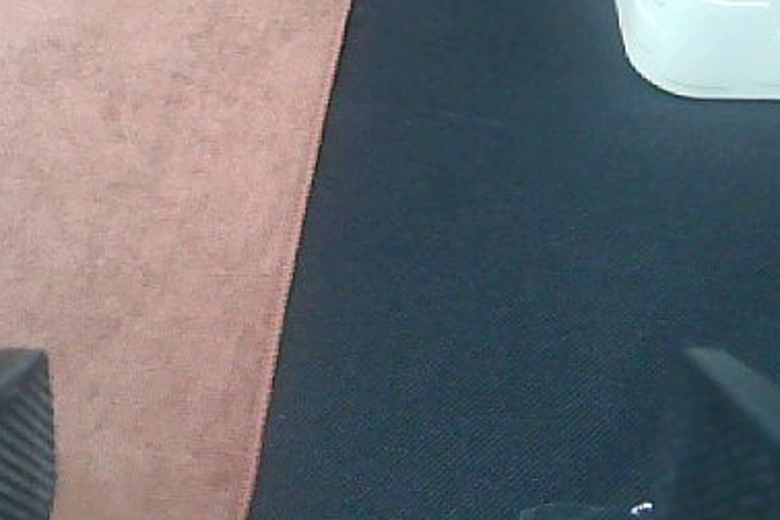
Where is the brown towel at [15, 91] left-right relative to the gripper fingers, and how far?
5.8 inches left
